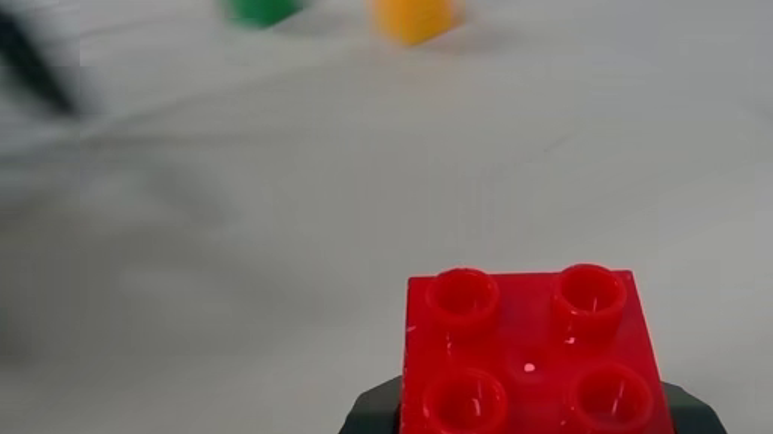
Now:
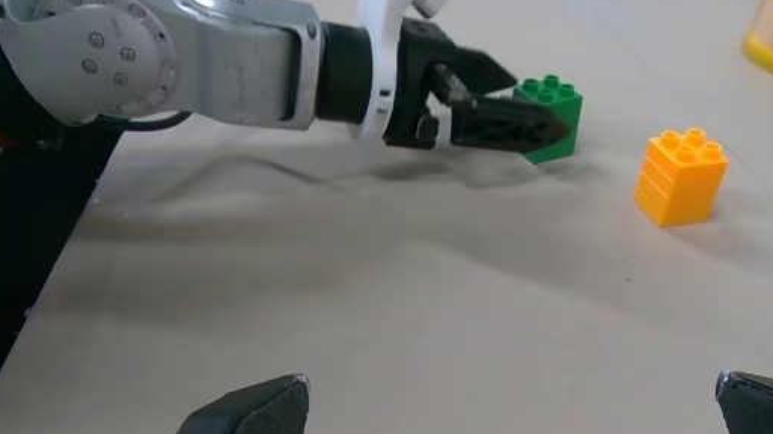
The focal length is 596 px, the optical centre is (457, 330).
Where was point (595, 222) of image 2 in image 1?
[338, 66]
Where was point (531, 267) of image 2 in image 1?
[277, 133]
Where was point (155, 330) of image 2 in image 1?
out of view
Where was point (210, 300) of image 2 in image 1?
out of view
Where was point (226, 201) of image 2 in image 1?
out of view
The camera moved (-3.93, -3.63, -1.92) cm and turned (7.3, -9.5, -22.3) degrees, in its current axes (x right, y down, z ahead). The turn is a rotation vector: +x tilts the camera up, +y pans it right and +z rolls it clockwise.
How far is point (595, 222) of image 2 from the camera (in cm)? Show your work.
Same point in image 1: (338, 66)
Lens distortion: small
Without the rotation = (338, 66) rotated by (-7.3, 9.5, 22.3) degrees = (528, 147)
Shift in y = 147 − 222 = -75 px
Pixels from centre = 147 − 330 = -183 px
Depth = (focal length × move down − pixels from centre × move ahead) ÷ shift = (596 × (-3.63) − (-183) × (-1.92)) ÷ (-75) = (-2163.48 − 351.36) ÷ (-75) = -2514.84 ÷ (-75) = 33.5 cm
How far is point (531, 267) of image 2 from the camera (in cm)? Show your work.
Same point in image 1: (277, 133)
Lens distortion: small
Without the rotation = (277, 133) rotated by (-7.3, 9.5, 22.3) degrees = (451, 185)
Shift in y = 185 − 267 = -82 px
Pixels from centre = 185 − 330 = -145 px
Depth = (focal length × move down − pixels from centre × move ahead) ÷ shift = (596 × (-3.63) − (-145) × (-1.92)) ÷ (-82) = (-2163.48 − 278.4) ÷ (-82) = -2441.88 ÷ (-82) = 29.8 cm
